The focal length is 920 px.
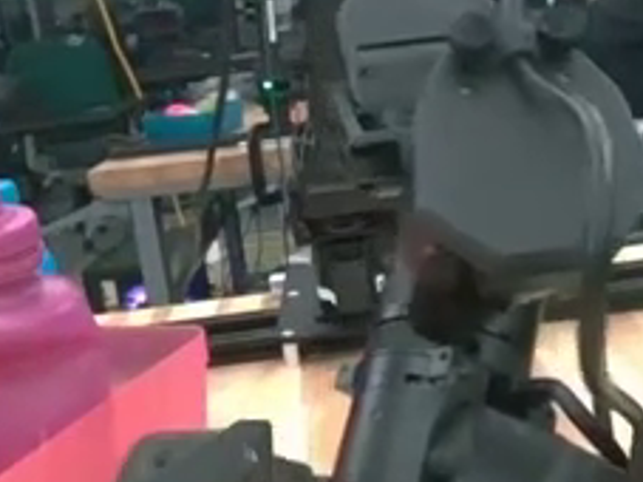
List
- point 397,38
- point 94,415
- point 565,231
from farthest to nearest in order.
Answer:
1. point 94,415
2. point 397,38
3. point 565,231

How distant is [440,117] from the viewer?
24.8 cm

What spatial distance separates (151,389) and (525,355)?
12.11 inches

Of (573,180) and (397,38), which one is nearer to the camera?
(573,180)

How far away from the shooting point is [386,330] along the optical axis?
0.984ft

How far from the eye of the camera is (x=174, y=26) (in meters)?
3.86

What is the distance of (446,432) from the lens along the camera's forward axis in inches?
10.73

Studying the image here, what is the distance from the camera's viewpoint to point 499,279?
9.49 inches

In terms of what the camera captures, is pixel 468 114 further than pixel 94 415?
No

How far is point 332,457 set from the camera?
21.76 inches

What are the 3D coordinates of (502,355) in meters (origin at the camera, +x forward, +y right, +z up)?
(0.290, 0.059, -0.037)

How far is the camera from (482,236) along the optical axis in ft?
0.77

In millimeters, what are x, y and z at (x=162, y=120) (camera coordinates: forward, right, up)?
(2244, -372, 284)

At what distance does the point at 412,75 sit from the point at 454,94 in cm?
9.3

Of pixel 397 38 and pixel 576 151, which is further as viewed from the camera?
pixel 397 38

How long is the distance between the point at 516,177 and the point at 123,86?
373.2 cm

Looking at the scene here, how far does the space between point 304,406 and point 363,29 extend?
0.34 metres

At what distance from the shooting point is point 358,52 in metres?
0.35

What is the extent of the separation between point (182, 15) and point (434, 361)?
373.7 centimetres

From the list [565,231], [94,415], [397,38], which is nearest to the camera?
[565,231]

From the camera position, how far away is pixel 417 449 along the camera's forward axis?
272 millimetres

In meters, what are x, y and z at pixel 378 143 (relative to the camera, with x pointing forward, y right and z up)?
(0.315, 0.020, 0.033)

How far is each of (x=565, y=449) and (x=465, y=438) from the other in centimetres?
3.4
